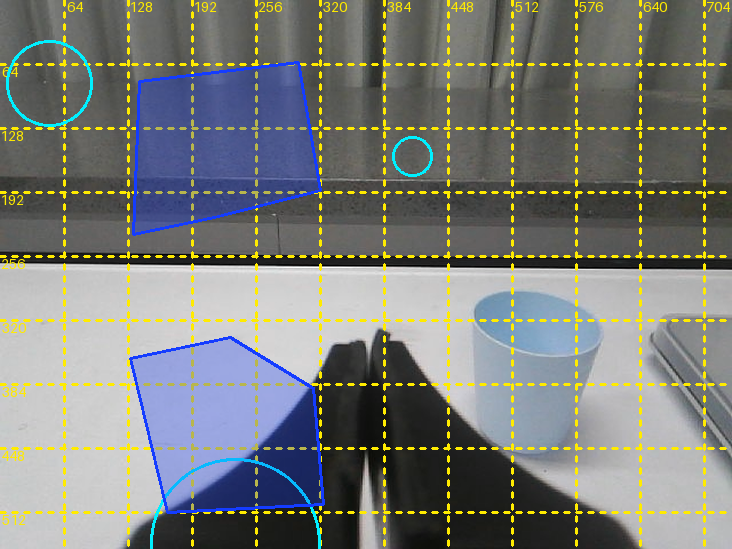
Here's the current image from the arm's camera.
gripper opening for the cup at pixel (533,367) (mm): 68
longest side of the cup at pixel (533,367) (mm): 103
